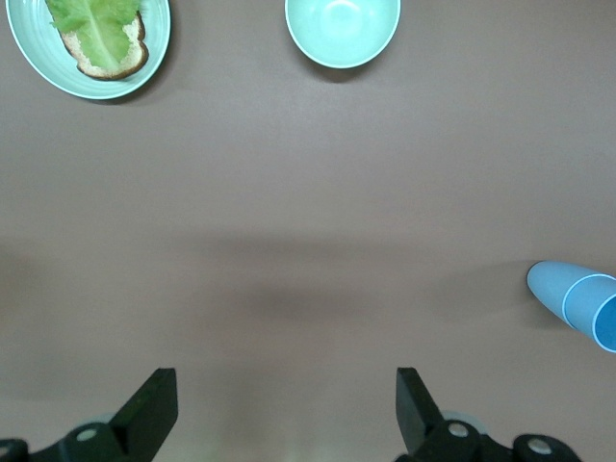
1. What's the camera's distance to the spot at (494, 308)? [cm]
57.1
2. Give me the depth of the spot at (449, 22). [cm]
48.8
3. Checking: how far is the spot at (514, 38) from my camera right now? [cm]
49.2
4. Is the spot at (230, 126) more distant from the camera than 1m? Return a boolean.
False
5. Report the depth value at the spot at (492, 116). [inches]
20.2
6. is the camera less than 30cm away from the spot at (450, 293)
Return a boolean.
False
